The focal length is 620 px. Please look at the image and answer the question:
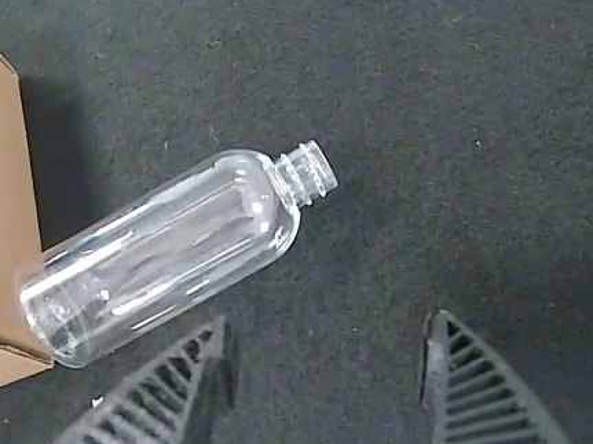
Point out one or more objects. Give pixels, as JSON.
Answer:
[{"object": "open clear bottle", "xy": [171, 261]}]

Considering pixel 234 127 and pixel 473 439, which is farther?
pixel 234 127

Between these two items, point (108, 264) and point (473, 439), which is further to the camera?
point (108, 264)

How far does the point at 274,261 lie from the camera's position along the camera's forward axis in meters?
0.23

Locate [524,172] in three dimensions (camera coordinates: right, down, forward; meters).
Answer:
(0.080, -0.017, 0.223)

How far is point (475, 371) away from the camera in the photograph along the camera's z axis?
111 mm

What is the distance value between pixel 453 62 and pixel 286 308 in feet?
0.38

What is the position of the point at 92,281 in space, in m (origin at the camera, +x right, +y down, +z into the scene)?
(-0.066, 0.019, 0.199)

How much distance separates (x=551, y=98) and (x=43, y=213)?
0.682 ft

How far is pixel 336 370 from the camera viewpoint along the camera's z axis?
208 millimetres

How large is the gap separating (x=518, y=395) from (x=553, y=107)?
0.16 metres

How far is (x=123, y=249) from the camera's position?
0.660 ft

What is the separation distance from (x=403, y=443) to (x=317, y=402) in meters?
0.03

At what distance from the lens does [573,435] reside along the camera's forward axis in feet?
0.61

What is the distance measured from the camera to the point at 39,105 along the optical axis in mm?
293

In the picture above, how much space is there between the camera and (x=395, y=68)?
255 mm

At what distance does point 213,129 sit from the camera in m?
0.26

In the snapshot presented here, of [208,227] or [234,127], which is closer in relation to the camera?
[208,227]
